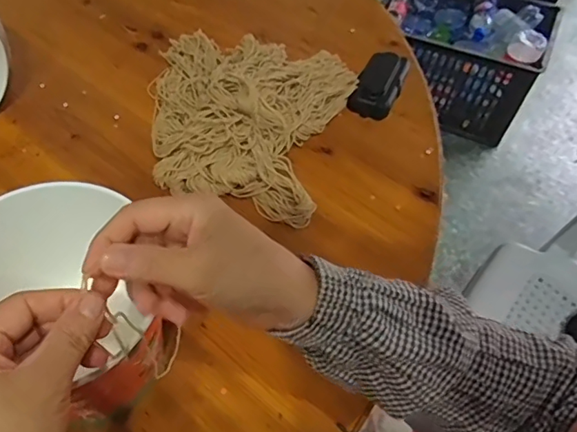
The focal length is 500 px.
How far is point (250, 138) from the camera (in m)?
0.555
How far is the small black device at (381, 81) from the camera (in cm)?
62.2
